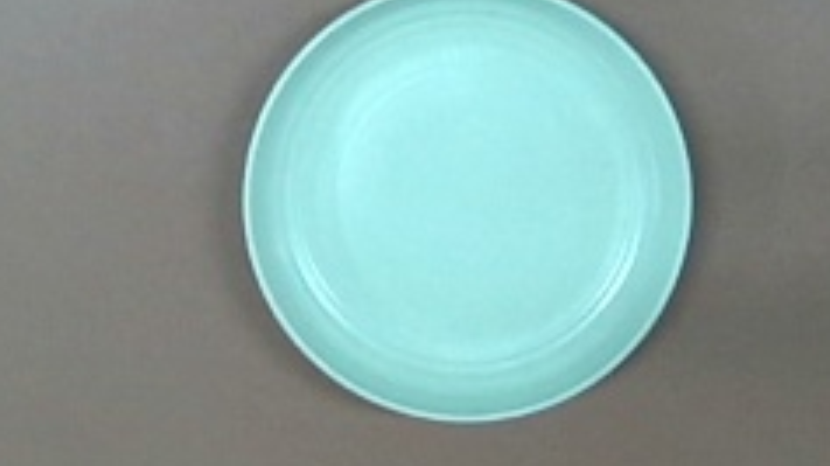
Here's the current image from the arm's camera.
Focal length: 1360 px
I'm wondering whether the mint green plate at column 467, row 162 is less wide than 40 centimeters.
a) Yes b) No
a) Yes
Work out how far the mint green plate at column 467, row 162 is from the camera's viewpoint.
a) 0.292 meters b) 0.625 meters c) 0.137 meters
b) 0.625 meters
